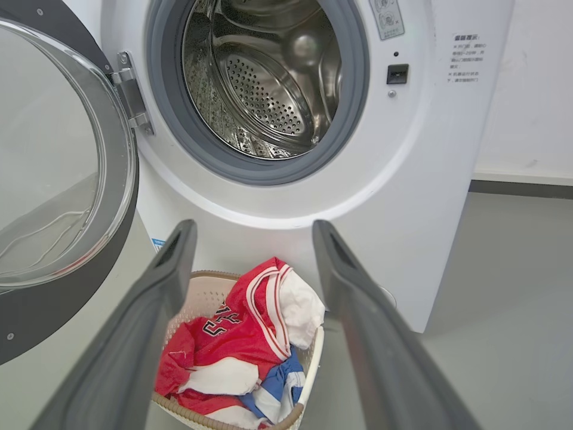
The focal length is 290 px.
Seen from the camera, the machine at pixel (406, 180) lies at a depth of 41.6 cm.
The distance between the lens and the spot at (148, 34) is 42.2 cm.
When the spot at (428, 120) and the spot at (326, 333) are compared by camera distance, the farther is the spot at (326, 333).
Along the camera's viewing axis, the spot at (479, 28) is 30.3 cm out.
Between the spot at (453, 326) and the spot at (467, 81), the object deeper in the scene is the spot at (453, 326).
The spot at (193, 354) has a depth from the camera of 50.1 cm.
